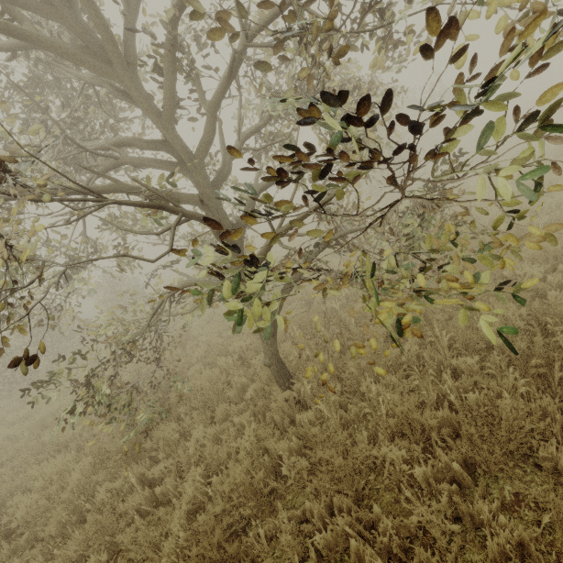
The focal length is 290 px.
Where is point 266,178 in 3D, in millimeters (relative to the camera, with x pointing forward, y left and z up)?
(1621, 84, 572)

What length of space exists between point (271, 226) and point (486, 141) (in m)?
2.09

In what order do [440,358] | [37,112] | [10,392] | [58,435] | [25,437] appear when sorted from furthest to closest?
[10,392] → [25,437] → [58,435] → [37,112] → [440,358]

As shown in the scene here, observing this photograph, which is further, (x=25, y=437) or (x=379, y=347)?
(x=25, y=437)

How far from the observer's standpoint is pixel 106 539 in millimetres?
4172

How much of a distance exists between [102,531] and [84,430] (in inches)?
146

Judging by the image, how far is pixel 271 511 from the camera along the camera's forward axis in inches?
150

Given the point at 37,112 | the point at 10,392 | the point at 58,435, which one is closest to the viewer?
the point at 37,112

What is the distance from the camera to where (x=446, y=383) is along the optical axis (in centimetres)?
406

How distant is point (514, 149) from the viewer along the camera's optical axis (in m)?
15.7

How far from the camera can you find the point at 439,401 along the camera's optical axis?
4.15 metres

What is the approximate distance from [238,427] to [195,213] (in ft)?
12.9

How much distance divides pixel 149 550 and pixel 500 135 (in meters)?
5.15

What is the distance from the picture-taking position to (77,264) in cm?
243

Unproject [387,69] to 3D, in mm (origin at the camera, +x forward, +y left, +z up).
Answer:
(5159, -1884, 3777)

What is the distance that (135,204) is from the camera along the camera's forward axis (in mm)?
2672

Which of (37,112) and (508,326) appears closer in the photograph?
(508,326)

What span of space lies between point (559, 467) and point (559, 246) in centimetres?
419

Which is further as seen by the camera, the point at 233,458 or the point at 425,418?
the point at 233,458

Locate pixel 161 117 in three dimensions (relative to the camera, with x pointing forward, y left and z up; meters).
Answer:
(3.91, 1.60, 2.18)

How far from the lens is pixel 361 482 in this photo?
3.30m

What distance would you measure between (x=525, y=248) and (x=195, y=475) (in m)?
7.85
